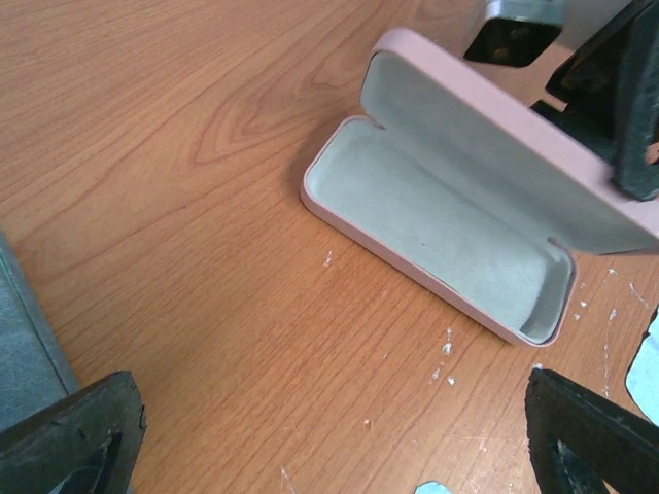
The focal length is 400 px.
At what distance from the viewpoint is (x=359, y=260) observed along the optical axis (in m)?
0.22

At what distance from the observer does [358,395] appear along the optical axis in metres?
0.19

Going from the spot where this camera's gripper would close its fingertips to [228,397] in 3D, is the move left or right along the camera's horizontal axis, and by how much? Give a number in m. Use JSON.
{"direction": "left", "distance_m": 0.044}

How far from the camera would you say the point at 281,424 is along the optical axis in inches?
6.89

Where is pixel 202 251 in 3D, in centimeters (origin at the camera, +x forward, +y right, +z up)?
(19.5, -6.0, -0.2)

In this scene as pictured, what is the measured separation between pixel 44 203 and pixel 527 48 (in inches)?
10.44

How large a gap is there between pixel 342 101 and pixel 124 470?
0.782ft

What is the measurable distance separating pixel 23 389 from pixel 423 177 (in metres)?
0.22

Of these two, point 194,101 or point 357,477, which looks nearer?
point 357,477

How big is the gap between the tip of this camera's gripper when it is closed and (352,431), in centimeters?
10.1

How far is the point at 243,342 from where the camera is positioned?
0.604 feet

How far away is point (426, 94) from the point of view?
0.18 m

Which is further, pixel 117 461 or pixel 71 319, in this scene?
pixel 71 319

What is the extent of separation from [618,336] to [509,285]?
3.55 inches

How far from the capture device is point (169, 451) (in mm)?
158

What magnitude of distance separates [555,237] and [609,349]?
8.9 centimetres

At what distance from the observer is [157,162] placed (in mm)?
207

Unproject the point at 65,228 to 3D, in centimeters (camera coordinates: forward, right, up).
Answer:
(18.0, -11.7, 0.9)

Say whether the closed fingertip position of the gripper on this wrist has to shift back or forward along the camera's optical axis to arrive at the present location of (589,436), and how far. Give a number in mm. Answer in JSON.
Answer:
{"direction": "back", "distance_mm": 25}

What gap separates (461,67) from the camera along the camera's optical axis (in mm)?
170

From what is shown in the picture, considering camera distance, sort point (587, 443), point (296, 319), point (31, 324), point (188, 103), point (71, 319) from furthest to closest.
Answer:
1. point (188, 103)
2. point (296, 319)
3. point (71, 319)
4. point (31, 324)
5. point (587, 443)

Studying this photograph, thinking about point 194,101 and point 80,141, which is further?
point 194,101

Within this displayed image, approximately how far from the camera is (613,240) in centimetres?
19.3

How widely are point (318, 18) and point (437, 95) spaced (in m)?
0.16

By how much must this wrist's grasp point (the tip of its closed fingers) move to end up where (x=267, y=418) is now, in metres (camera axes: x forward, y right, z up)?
(0.079, -0.027, -0.039)

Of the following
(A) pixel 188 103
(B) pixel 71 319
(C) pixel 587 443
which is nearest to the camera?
(C) pixel 587 443

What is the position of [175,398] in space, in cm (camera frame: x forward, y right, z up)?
(16.6, -6.2, -6.2)
